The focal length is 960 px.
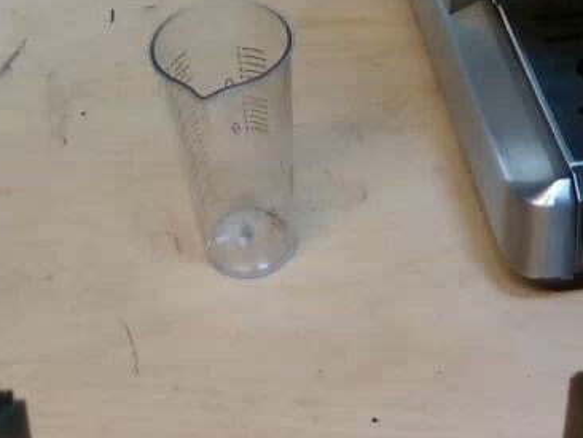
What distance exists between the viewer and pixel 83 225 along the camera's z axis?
0.444 metres

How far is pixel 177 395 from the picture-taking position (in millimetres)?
382

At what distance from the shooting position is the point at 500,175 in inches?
15.15

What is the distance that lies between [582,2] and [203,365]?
0.769 feet

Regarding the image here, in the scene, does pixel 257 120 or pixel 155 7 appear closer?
pixel 257 120

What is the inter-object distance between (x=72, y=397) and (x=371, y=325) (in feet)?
0.409

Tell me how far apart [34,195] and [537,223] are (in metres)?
0.234

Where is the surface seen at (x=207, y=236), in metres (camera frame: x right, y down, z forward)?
(-0.036, 0.007, 0.410)

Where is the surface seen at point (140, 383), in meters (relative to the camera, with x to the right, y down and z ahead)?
(-0.061, 0.066, 0.387)

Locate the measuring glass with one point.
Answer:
(231,142)

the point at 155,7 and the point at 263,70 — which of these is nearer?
the point at 263,70

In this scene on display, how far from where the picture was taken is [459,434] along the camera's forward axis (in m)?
0.364

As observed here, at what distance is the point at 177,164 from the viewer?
18.41 inches

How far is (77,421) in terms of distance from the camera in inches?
14.81

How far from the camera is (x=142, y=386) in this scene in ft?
1.264

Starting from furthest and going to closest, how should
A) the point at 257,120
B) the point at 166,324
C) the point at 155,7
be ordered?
the point at 155,7 → the point at 166,324 → the point at 257,120

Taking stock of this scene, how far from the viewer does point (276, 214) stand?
15.84 inches

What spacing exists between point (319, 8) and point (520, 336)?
9.34 inches
